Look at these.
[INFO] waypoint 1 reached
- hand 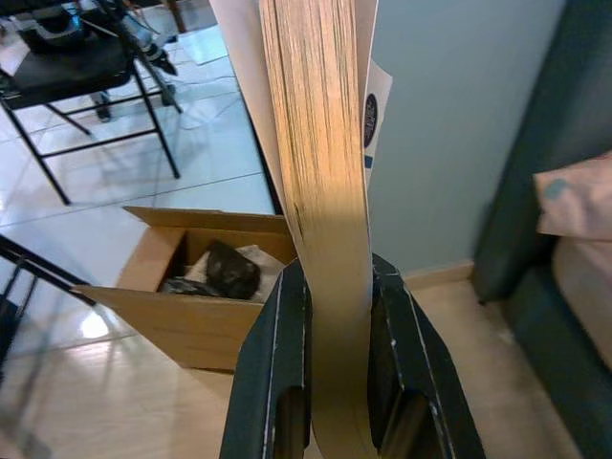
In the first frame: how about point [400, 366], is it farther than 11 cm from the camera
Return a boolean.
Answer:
false
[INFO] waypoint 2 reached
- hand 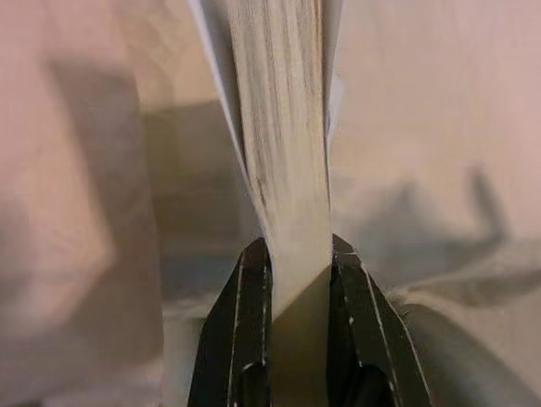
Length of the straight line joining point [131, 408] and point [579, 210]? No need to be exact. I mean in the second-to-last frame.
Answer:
Around 93 cm.
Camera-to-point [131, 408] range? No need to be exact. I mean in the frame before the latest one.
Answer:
I'd estimate 87 cm.
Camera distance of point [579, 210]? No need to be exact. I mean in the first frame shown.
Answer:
Estimated at 50 cm.
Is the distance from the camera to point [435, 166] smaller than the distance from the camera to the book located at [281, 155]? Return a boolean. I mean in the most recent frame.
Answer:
false
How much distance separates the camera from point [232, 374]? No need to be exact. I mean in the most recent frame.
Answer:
I'd estimate 6 cm.
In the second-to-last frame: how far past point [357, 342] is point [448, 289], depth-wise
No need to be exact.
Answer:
88 cm, approximately.
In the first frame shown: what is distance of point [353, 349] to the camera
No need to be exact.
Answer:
Maybe 8 cm.
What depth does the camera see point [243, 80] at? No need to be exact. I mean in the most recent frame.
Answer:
Depth: 8 cm.
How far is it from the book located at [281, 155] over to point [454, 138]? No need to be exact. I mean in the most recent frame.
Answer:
About 29 cm apart.
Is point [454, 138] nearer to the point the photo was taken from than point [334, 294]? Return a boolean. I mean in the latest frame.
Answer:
false
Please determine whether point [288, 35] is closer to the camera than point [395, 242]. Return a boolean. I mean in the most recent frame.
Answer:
true
